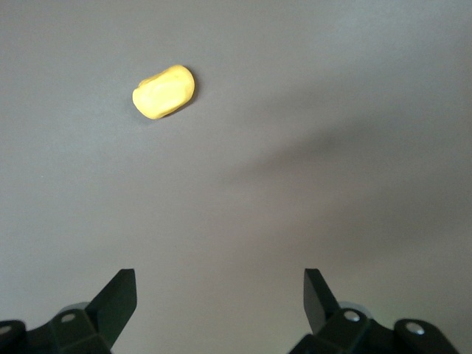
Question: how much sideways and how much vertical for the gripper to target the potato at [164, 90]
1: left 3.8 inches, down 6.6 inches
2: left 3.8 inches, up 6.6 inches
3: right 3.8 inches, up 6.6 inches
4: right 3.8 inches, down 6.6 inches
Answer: 2

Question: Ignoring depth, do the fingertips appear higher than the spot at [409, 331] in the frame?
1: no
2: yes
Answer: 2

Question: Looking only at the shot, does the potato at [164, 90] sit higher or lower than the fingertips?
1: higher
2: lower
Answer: 1

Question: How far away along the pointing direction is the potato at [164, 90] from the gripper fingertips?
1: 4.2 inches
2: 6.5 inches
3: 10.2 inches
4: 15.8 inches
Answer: 3

